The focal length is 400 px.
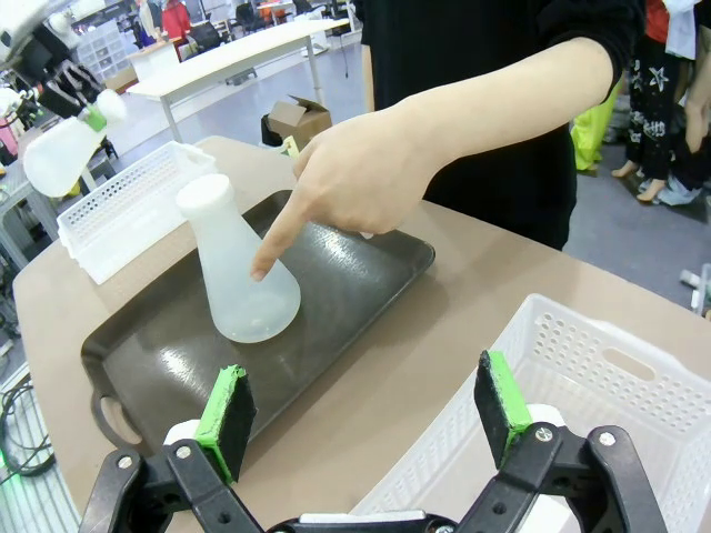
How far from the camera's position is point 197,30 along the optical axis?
14.517ft

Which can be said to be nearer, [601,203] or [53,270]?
[53,270]

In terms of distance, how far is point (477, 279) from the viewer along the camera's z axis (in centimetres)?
44.0

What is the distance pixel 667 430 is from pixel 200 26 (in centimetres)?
596.3

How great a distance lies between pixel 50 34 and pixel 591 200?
2.111 meters

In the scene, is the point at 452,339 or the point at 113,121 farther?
the point at 113,121

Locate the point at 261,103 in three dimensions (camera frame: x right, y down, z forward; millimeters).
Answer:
(-932, -1706, 3662)

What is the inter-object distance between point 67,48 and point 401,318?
526 mm

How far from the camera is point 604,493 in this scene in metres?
0.071

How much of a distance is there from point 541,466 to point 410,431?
27.4 centimetres

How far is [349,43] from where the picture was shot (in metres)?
4.630

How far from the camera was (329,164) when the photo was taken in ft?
0.854

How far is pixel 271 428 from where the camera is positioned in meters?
0.355

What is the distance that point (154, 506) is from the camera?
0.083m

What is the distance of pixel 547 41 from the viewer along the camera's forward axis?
1.155 feet

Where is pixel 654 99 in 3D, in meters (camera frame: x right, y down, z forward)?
(1.335, -0.791, 1.316)

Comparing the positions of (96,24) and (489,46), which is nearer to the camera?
(489,46)
